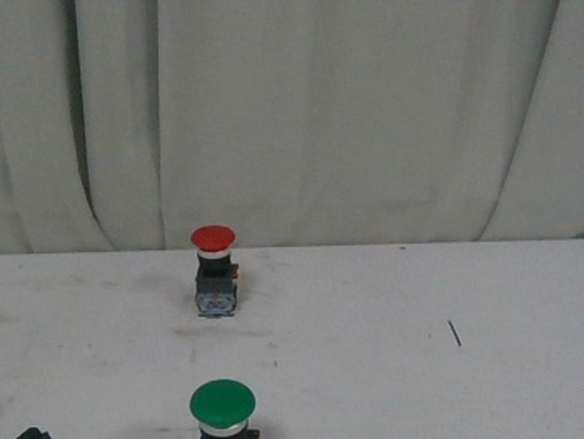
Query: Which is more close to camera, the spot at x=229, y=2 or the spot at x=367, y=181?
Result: the spot at x=229, y=2
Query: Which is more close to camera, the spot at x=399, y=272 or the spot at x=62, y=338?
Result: the spot at x=62, y=338
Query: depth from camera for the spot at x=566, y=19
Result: 59.5 centimeters
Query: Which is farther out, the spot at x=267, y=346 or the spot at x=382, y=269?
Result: the spot at x=382, y=269
